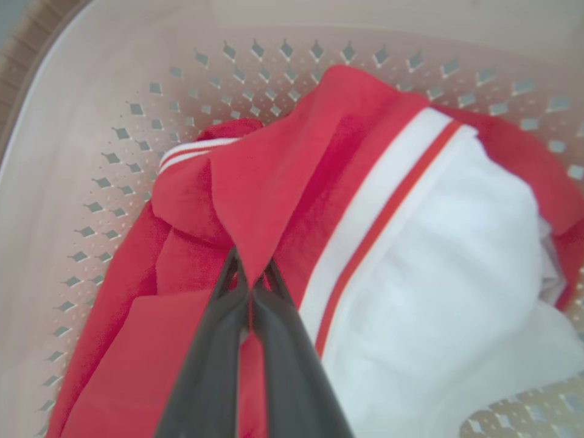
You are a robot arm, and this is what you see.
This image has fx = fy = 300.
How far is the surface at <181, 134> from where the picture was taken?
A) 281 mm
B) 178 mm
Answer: B
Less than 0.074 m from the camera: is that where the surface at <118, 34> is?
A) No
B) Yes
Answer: A
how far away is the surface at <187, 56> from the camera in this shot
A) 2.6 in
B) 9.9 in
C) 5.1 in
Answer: C
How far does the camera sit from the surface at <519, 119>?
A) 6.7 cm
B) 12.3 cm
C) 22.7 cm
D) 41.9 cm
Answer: B
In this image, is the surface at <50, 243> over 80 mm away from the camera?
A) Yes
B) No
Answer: A
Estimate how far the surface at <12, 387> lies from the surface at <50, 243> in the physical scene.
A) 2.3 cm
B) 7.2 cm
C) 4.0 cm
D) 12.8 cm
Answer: B
